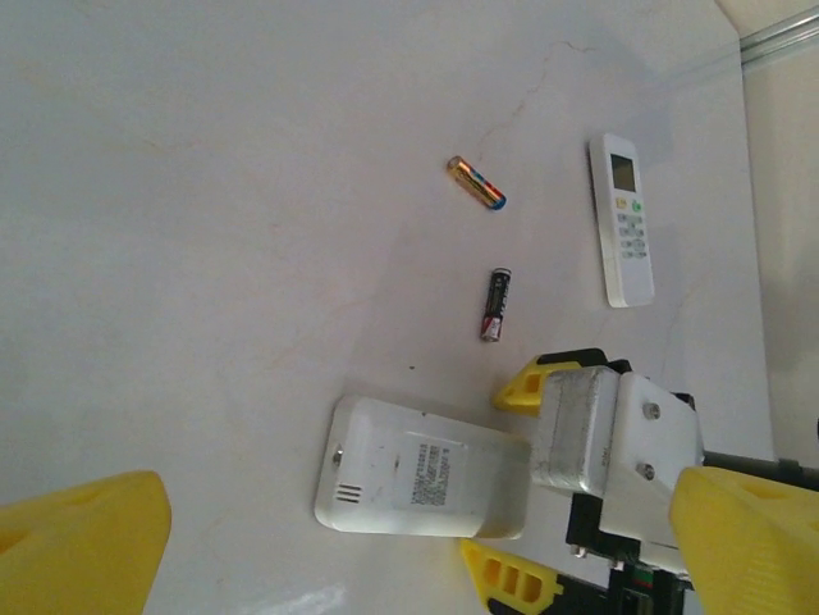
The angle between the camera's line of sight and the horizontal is 49°.
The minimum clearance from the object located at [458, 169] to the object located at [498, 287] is 1.4 inches.
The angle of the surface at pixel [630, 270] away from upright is 87°.
